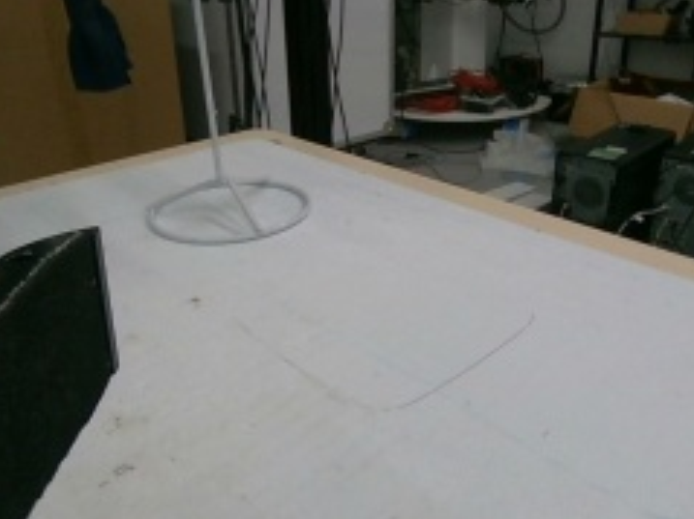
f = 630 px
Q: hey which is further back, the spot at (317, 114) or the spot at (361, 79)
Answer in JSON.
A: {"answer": "spot at (361, 79)"}
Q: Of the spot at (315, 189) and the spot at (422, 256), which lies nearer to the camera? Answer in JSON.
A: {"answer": "spot at (422, 256)"}
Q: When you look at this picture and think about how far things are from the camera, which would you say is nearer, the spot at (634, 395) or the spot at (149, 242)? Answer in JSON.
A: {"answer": "spot at (634, 395)"}
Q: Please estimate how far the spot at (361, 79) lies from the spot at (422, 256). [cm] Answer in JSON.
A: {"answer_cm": 254.3}
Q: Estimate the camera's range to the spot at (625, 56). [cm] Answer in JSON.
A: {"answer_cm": 326.2}
